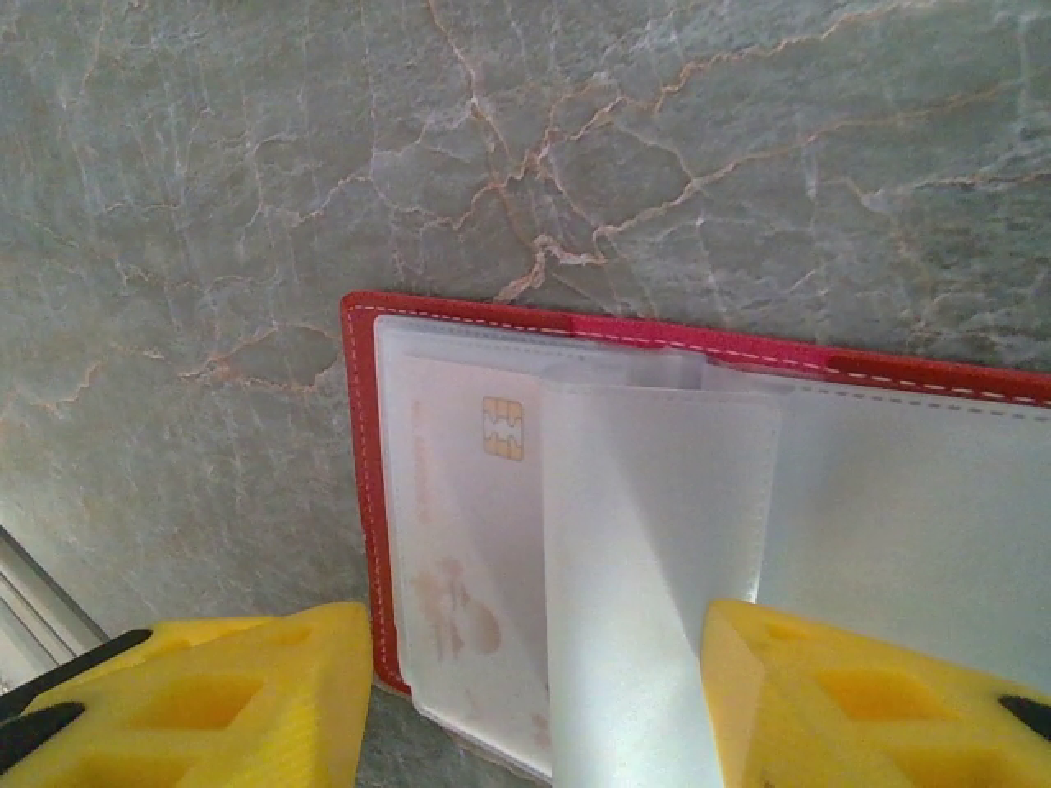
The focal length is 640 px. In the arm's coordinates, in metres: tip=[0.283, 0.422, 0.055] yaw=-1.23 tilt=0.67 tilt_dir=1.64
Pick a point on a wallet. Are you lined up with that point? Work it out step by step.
Wallet: pixel (578, 476)
Going straight down, the gripper lands at: (581, 590)
Offset right in the picture ≈ -0.002 m
Offset up in the picture ≈ 0.019 m
Picture right, in the arm's axes = (cos(yaw), sin(yaw)) = (cos(-1.23), sin(-1.23)) = (0.334, -0.942)
Picture up, in the arm's axes = (-sin(yaw), cos(yaw)) = (0.942, 0.334)
Move = offset right × picture right + offset up × picture up = -0.002 × (0.334, -0.942) + 0.019 × (0.942, 0.334) = (0.017, 0.008) m
Goal = tip + move = (0.283, 0.422) + (0.017, 0.008) = (0.300, 0.430) m
Distance to move = √(0.017² + 0.008²) = 0.019 m
Lined up (within 0.02 m)? 0.019 < 0.02, so yes
